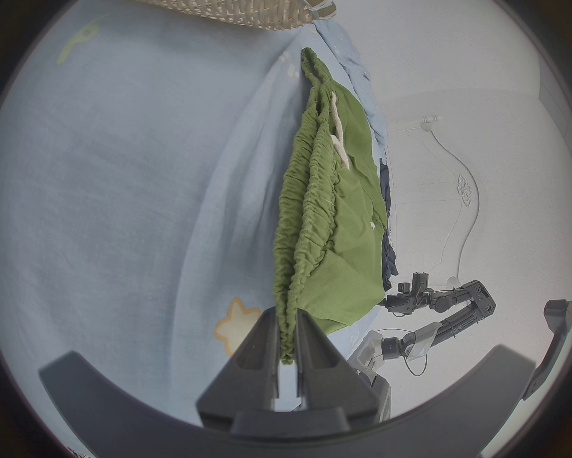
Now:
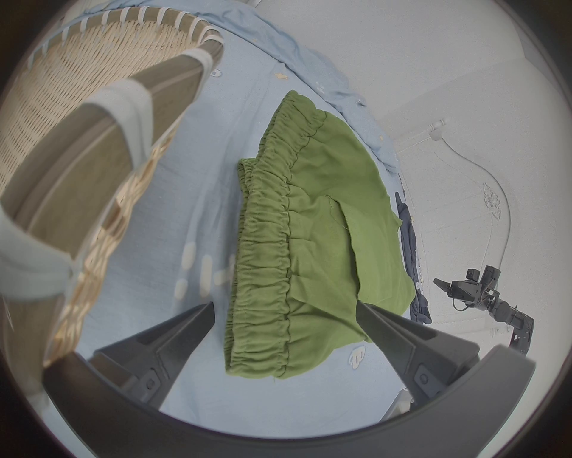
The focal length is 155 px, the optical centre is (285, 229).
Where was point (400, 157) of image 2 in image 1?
[389, 138]
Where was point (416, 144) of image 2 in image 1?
[406, 130]
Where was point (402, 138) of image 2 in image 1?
[395, 122]
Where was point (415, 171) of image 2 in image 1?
[400, 152]
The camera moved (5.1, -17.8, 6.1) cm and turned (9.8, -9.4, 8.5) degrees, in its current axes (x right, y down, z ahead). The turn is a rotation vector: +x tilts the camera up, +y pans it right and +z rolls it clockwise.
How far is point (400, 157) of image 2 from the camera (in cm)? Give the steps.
Same point in image 1: (389, 138)
Lens distortion: too large to triangulate
Estimated depth ≈ 97.3 cm
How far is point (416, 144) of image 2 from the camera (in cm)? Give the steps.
Same point in image 1: (406, 130)
Lens distortion: too large to triangulate
Estimated depth ≈ 86.8 cm
